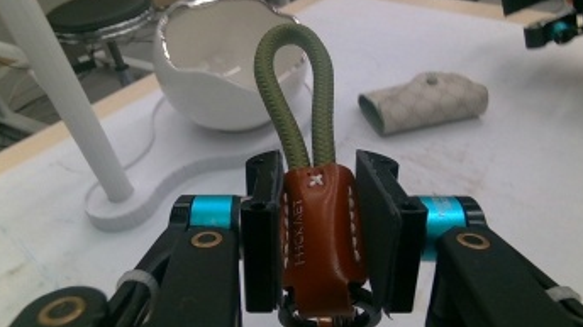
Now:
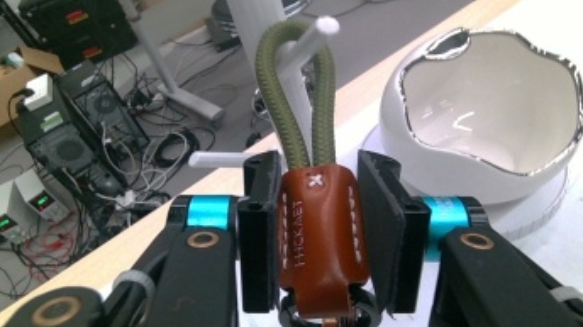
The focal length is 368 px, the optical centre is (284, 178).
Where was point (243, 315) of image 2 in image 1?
[21, 250]
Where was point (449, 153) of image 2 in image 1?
[197, 70]
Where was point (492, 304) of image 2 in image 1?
on the gripper
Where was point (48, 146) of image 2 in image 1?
out of view
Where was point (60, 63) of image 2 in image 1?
out of view
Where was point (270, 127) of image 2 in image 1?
hidden
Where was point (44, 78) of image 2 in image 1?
out of view
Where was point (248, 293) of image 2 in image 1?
on the gripper
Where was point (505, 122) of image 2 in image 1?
hidden
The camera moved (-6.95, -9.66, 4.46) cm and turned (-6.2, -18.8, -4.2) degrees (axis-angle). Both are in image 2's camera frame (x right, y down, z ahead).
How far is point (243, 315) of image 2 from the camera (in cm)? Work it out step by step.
In image 1: (21, 250)
Lens distortion: small
With the camera's turn undone = (21, 250) rotated by (6.2, 18.8, 4.2) degrees = (173, 189)
Shift in y = 189 − 315 = -126 px
Pixels from centre = 189 − 178 = 11 px
Depth = (focal length × move down − pixels from centre × move ahead) / shift = (368 × (-9.66) − 11 × 4.46) / (-126) = (-3554.88 − 49.06) / (-126) = -3603.94 / (-126) = 28.6 cm
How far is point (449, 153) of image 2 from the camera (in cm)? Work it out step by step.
In image 1: (197, 70)
Lens distortion: small
With the camera's turn undone = (197, 70) rotated by (6.2, 18.8, 4.2) degrees = (328, 26)
Shift in y = 26 − 153 = -127 px
Pixels from centre = 26 − 178 = -152 px
Depth = (focal length × move down − pixels from centre × move ahead) / shift = (368 × (-9.66) − (-152) × 4.46) / (-127) = (-3554.88 − (-677.92)) / (-127) = -2876.96 / (-127) = 22.7 cm
